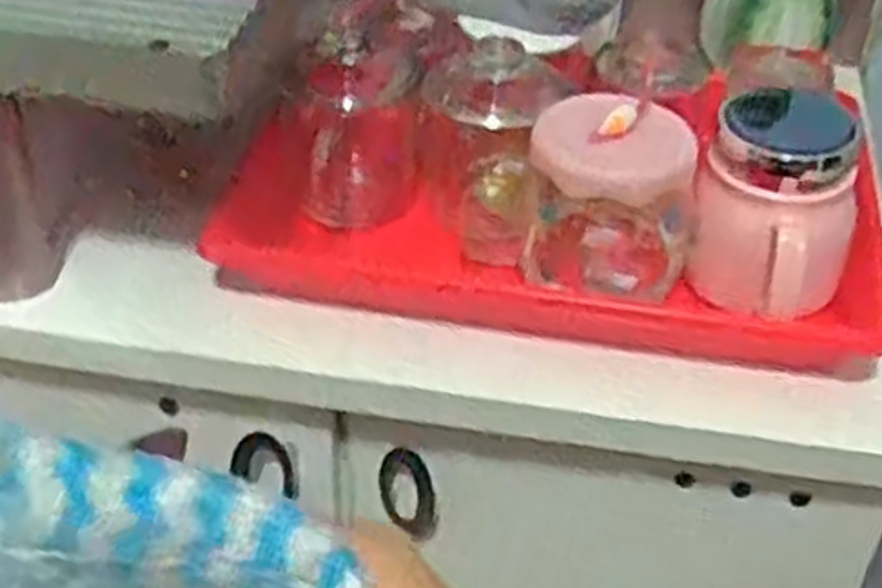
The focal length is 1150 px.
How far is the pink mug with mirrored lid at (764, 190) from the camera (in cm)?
61.5
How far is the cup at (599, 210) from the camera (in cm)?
61.2
